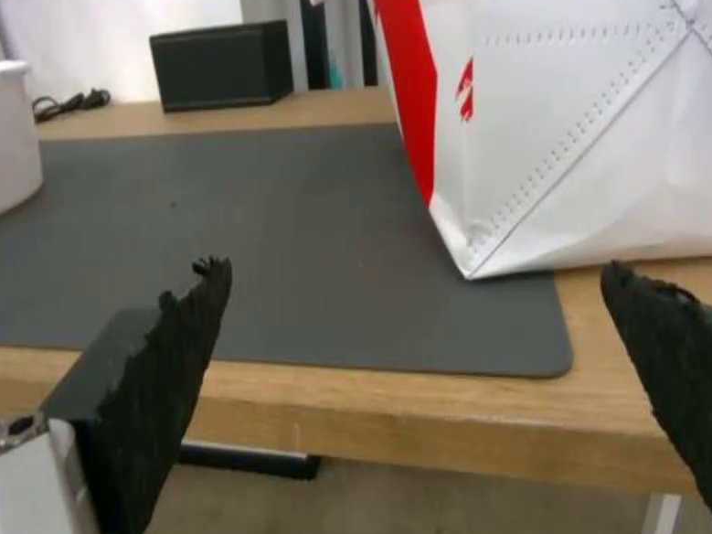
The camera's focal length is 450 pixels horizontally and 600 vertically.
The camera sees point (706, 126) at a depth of 21.3 cm.
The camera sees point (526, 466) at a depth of 17.3 cm.
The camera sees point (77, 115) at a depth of 88.9 cm.
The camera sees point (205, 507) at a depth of 121.1 cm.
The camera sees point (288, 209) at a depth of 36.5 cm.
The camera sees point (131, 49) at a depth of 92.2 cm.
